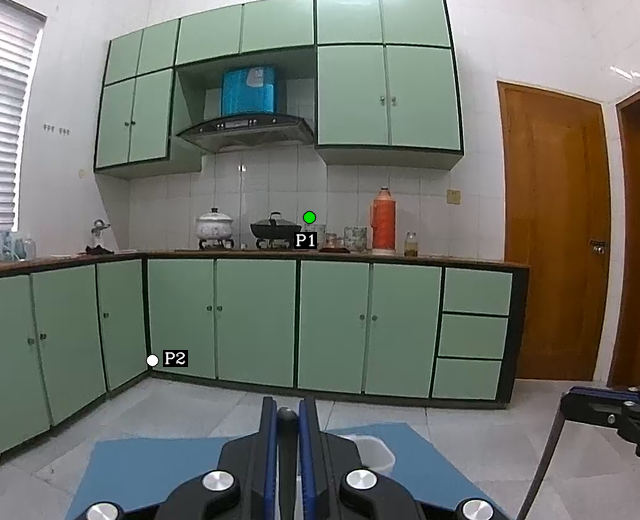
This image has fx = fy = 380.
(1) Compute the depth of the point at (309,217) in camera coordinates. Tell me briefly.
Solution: 2.42m, roughly.
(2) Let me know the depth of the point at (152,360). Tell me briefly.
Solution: Around 2.08m.
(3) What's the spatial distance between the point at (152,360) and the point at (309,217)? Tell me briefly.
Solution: About 1.34m, straight-line.
